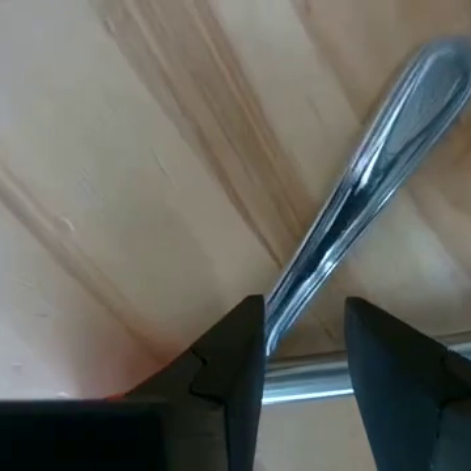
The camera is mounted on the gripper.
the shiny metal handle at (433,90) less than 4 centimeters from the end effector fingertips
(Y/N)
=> N
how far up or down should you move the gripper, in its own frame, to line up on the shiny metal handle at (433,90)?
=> up: 5.4 centimeters
